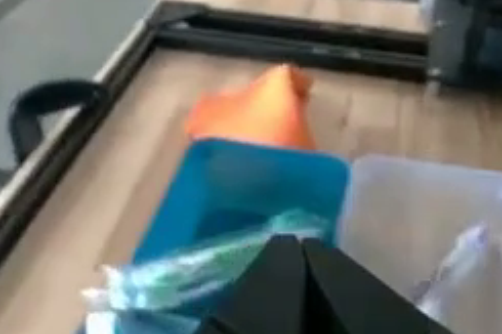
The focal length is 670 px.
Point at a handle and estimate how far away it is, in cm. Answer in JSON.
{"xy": [54, 97], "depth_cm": 62.6}
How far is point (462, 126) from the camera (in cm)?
64.3
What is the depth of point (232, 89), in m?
0.699
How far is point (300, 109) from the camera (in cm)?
57.9
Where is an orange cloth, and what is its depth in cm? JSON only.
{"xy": [259, 113], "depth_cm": 56.4}
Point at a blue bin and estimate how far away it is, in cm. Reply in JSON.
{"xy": [240, 181], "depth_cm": 53.7}
